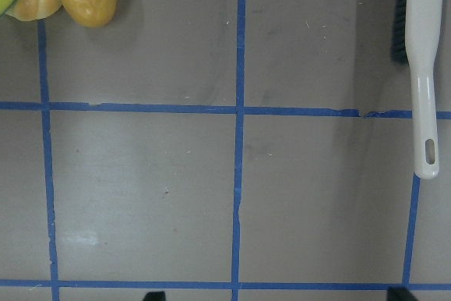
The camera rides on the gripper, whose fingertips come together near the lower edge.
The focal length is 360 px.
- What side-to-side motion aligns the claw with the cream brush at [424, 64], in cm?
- right by 18.4 cm
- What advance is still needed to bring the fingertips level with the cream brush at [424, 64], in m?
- 0.260 m
